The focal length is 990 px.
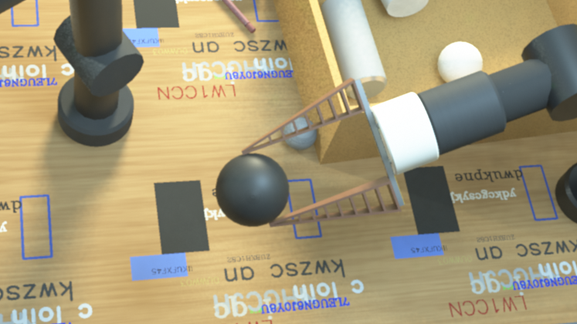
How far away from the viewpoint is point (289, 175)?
1.183 meters

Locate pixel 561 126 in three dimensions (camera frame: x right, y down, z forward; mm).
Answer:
(350, -46, 1271)

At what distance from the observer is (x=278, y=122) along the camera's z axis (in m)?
1.214

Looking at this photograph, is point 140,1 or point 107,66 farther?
point 140,1

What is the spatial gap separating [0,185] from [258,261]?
0.300 meters

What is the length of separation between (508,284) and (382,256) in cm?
15.5

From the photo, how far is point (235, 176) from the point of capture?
0.867 metres

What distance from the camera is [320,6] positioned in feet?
4.286

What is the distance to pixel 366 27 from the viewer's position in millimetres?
1244

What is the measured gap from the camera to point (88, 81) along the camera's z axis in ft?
3.355

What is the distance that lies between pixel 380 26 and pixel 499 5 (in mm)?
183

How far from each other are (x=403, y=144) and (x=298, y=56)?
1.281 feet

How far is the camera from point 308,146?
3.874 feet

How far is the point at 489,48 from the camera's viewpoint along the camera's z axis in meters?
1.329

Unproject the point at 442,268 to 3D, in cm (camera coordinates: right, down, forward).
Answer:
(18.0, 12.5, 116.5)
